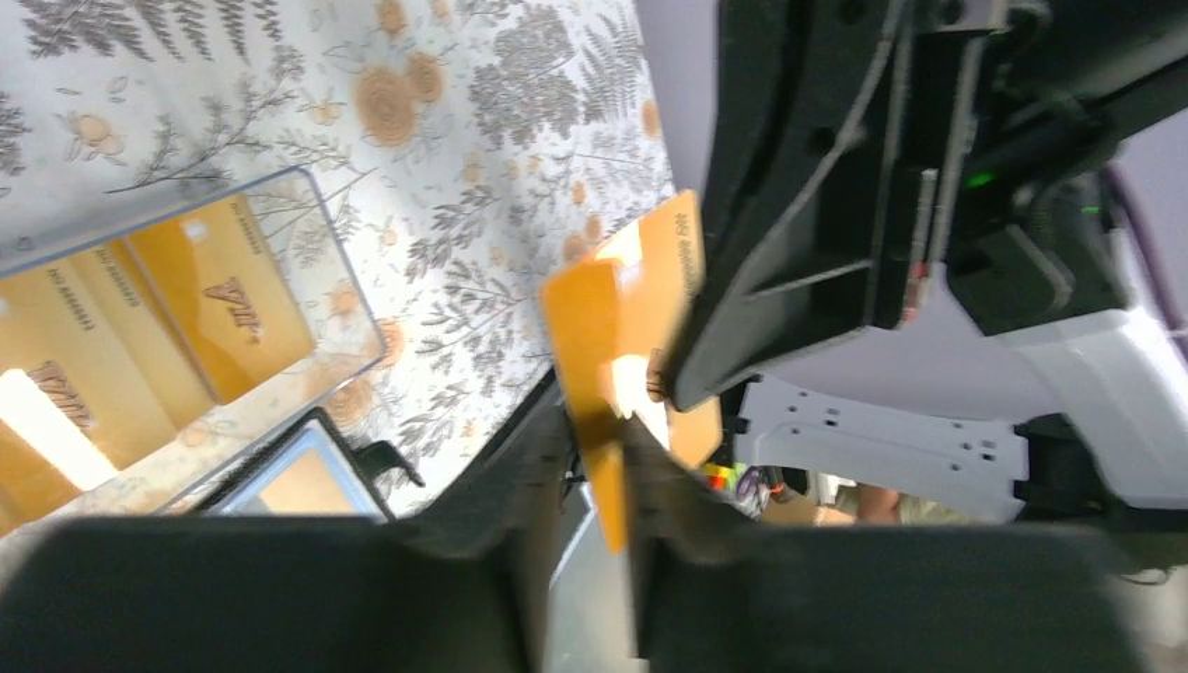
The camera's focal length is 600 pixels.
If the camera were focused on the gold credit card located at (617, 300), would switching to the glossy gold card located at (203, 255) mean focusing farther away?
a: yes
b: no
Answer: a: yes
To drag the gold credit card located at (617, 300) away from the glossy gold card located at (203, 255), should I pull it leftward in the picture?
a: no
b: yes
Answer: a: no
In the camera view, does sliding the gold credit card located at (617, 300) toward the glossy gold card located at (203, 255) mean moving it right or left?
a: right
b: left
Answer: b: left
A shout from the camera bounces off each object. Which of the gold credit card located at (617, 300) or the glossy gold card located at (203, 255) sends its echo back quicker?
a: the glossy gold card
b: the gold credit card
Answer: b: the gold credit card
